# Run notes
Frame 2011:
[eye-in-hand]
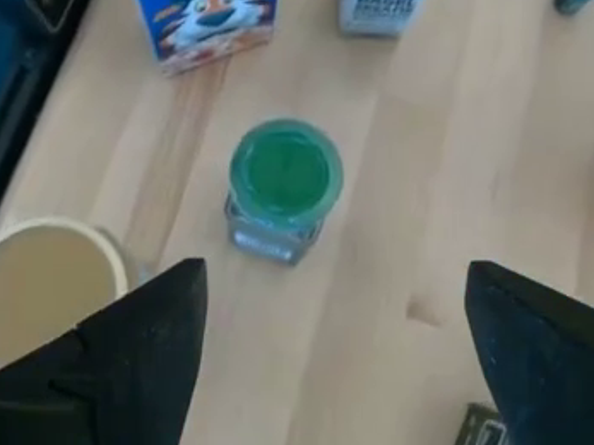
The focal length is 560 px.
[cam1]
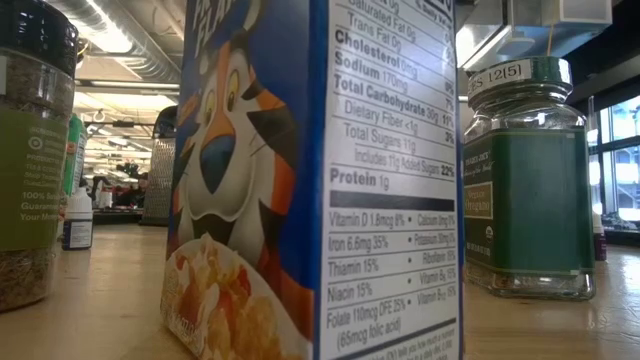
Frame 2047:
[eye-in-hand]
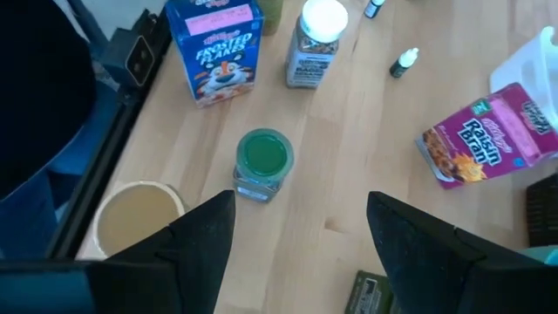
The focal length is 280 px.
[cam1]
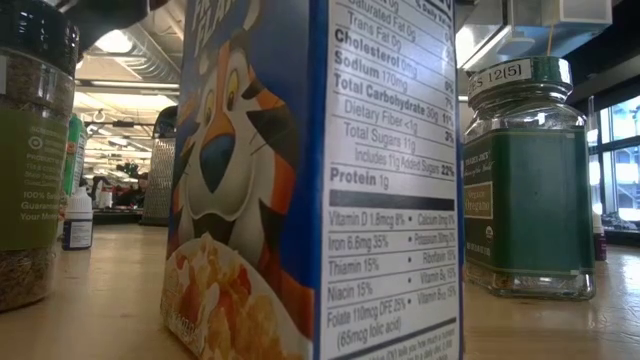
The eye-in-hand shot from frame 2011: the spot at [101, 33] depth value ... 13 inches
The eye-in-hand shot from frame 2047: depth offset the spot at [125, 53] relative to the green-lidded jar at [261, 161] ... 3 inches
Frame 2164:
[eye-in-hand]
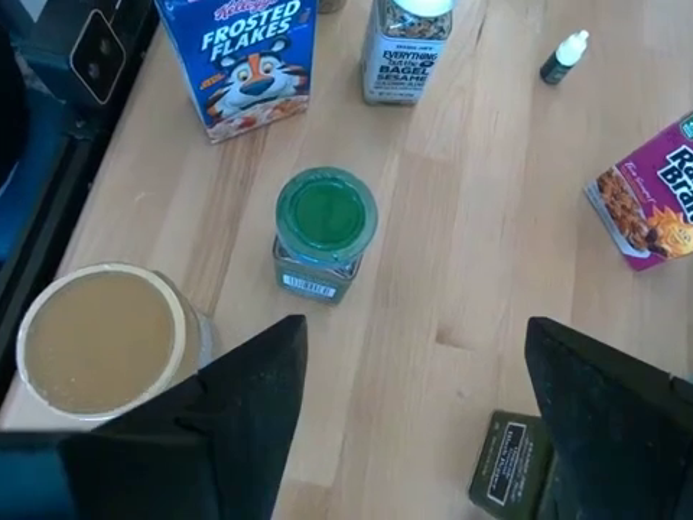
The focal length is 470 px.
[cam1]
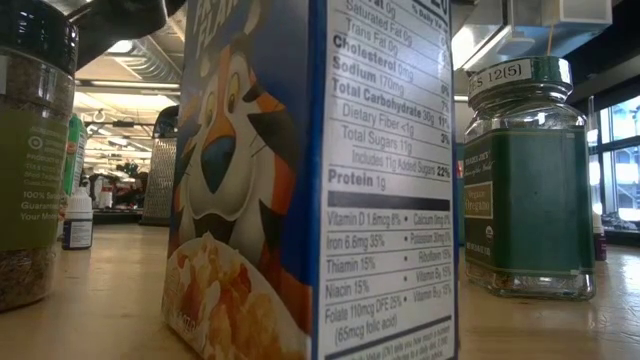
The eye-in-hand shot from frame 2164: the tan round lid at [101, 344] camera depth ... 7 inches
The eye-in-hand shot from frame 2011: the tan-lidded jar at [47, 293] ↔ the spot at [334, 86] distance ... 8 inches
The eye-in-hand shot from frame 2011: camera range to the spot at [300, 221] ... 8 inches
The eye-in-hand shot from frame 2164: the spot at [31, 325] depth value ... 7 inches
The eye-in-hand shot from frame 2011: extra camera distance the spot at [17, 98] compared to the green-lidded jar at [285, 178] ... 4 inches
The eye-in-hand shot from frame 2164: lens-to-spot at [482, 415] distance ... 12 inches
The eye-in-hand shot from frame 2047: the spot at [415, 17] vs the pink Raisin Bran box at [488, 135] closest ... the pink Raisin Bran box at [488, 135]
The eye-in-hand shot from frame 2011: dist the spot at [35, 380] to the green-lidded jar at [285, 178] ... 6 inches
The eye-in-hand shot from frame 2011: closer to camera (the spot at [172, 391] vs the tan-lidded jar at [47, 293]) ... the spot at [172, 391]
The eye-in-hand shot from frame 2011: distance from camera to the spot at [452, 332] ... 12 inches
